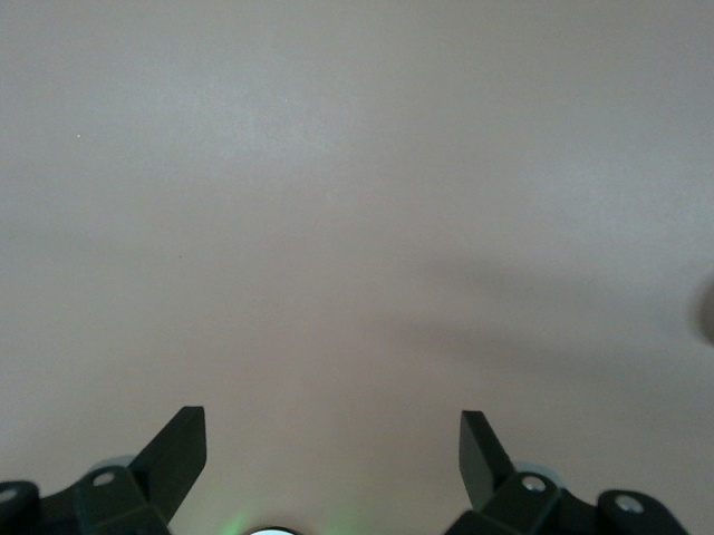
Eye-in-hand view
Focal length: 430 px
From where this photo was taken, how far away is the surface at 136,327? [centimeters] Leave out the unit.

62.5

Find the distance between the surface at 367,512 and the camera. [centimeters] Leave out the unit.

66.8

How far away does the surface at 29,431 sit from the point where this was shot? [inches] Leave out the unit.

26.1

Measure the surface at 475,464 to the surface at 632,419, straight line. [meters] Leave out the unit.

0.626

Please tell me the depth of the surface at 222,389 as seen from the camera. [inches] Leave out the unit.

25.1

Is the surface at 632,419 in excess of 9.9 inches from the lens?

yes

